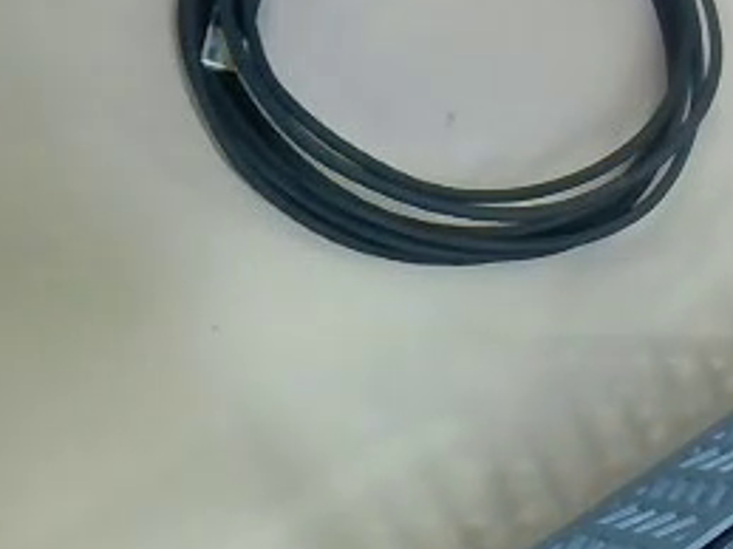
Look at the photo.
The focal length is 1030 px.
real distance the surface at (720, 411) to the surface at (358, 536) (centimeters): 13
the surface at (134, 89) depth estimate (centimeters): 30
farther item, the surface at (720, 411) vs the surface at (74, 258): surface at (720, 411)
the surface at (66, 18) range from camera (centimeters): 30
measured depth of the surface at (358, 536) (centimeters): 30
sensor-to-surface at (49, 346) distance (centimeters): 29
the surface at (408, 332) depth value (centimeters): 31
the surface at (134, 89) to the surface at (74, 258) straight line (centimeters): 5
